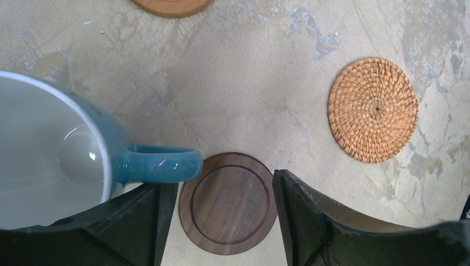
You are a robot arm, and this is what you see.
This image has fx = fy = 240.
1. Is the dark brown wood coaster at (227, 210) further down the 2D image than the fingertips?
Yes.
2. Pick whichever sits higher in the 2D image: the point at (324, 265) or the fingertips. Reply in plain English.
In the 2D image, the fingertips appear higher than the point at (324, 265).
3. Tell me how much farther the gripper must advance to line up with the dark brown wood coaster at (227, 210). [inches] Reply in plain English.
Measured along the approach axis, the fingertips are short of the dark brown wood coaster at (227, 210) by 0.4 inches.
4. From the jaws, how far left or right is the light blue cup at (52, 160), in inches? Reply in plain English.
I need to move sideways to line up with the light blue cup at (52, 160), and the move is 5.0 inches left.
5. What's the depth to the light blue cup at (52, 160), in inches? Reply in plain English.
The distance from the camera to the light blue cup at (52, 160) is 6.7 inches.
